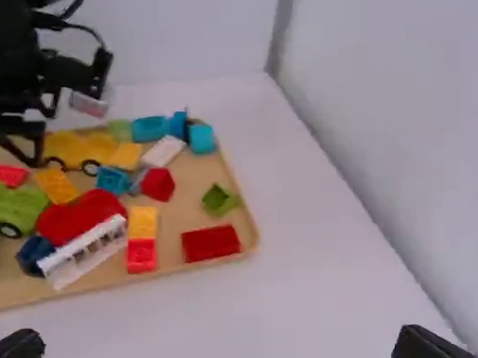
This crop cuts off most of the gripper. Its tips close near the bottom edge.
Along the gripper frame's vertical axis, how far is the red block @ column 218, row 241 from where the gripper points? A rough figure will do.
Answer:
Go 6 inches down.
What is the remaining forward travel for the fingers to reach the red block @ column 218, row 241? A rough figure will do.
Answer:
Looks like 12 inches.
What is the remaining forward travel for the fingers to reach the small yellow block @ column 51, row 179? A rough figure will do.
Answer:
Looks like 14 inches.
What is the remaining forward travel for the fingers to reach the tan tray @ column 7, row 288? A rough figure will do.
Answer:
Looks like 9 inches.
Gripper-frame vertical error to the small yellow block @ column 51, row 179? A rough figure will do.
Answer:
It's 4 inches down.
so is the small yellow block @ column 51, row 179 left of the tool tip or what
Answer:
yes
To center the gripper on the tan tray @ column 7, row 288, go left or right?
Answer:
Confirmed: left.
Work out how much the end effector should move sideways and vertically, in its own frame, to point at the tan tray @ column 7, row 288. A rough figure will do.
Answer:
It's 9 inches left and 7 inches down.
